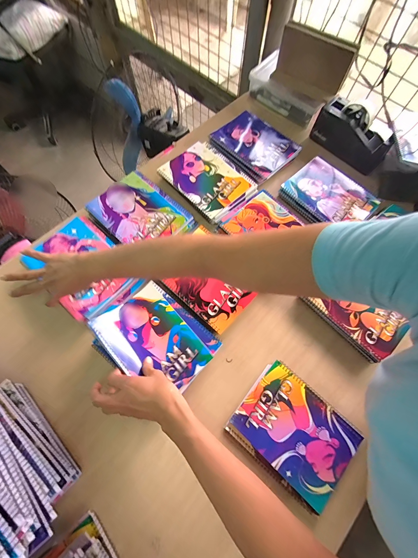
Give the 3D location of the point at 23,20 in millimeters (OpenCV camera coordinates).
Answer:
(-1086, -1510, 1445)

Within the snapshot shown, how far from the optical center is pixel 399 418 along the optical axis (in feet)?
0.74

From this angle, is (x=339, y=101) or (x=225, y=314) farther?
(x=339, y=101)

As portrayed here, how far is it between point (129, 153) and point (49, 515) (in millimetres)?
1061

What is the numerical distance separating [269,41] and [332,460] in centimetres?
116.1

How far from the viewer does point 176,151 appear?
70.2 cm

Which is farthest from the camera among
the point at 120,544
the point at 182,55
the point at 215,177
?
the point at 182,55

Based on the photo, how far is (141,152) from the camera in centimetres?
97.8

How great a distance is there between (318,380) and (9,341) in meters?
0.65

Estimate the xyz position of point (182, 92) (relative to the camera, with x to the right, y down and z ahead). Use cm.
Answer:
(-14.0, -98.8, 131.2)

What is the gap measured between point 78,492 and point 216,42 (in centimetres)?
143.3

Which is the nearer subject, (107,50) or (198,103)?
(198,103)

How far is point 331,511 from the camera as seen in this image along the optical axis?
0.41m

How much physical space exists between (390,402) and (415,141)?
1.00m

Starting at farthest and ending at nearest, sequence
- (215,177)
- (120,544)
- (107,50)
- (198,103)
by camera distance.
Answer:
(107,50), (198,103), (215,177), (120,544)

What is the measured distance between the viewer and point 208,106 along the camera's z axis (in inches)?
48.20

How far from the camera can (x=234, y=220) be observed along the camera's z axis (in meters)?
0.59

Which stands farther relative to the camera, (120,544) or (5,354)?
(5,354)

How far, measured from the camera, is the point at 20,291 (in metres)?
0.44

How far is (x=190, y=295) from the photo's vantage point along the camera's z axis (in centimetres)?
51.0

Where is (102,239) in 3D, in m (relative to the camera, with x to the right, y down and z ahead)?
(-0.239, -0.089, 0.551)

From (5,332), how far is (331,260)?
64.9cm

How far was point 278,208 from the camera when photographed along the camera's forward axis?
61.3cm
